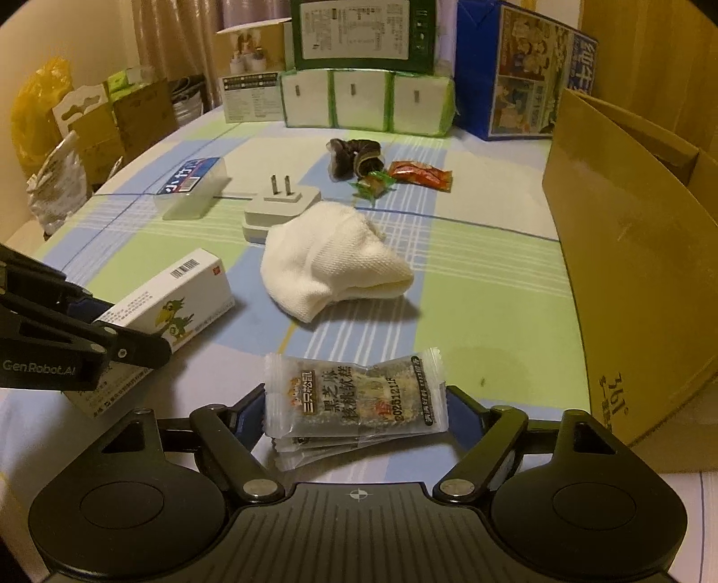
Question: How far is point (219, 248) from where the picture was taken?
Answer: 10.6in.

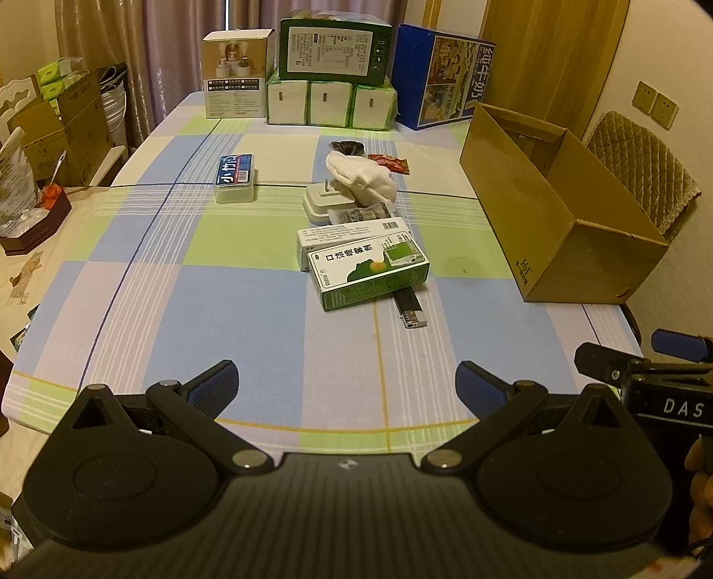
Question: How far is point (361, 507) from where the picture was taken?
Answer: 1.9in.

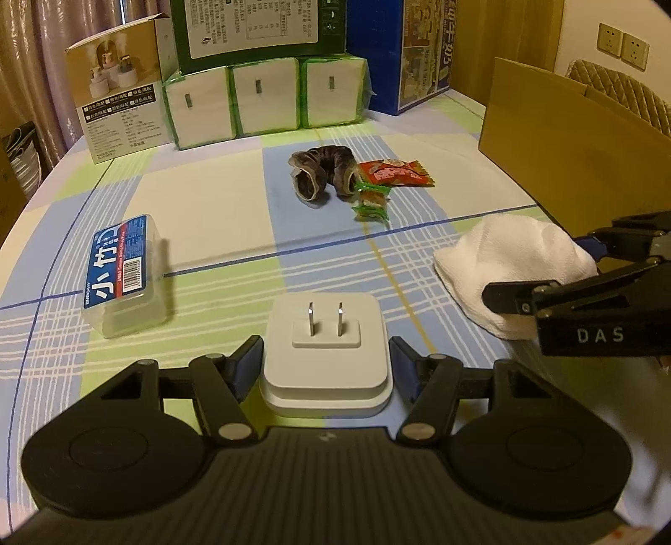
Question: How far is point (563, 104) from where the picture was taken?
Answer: 7.8in.

